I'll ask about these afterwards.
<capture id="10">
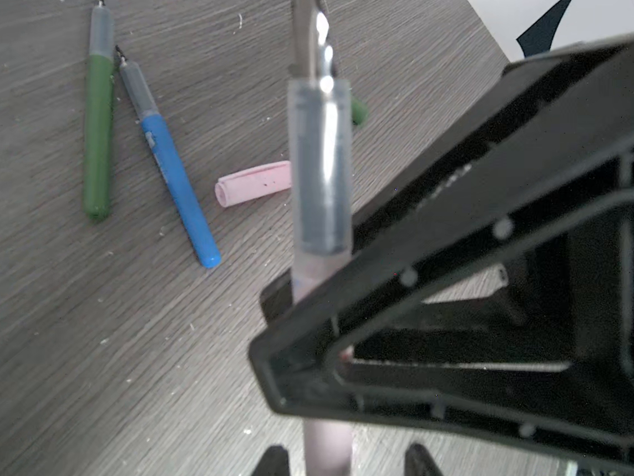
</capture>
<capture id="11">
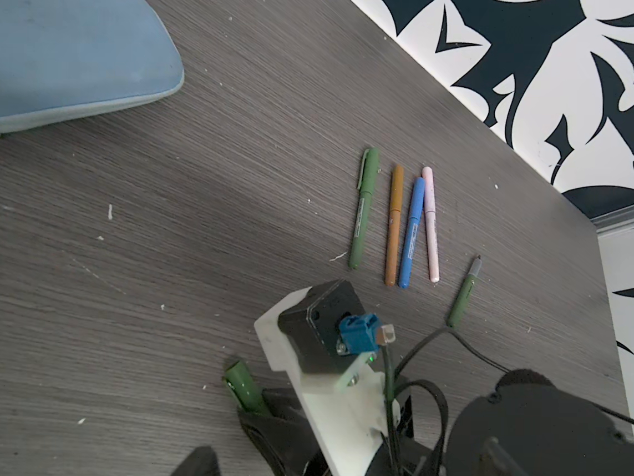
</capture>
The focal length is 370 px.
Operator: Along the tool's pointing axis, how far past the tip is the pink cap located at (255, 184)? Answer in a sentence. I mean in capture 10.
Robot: Only counting the approach direction, the pink cap located at (255, 184) is forward of the fingertip plane by 14.7 cm.
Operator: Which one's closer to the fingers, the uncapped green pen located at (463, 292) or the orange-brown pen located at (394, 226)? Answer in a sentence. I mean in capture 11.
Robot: Between the uncapped green pen located at (463, 292) and the orange-brown pen located at (394, 226), the closer to the fingers is the orange-brown pen.
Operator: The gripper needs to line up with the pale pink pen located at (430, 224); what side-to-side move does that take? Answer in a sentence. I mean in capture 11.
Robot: In the left-right direction, the pale pink pen located at (430, 224) is displaced from the claw by 11.2 cm to the right.
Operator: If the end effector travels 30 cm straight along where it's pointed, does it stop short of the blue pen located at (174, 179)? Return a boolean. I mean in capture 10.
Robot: False
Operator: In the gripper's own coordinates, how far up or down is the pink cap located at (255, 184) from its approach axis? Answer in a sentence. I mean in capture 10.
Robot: Measured in the wrist cam image, the pink cap located at (255, 184)'s vertical distance from the end effector's aim line is 2.7 cm up.
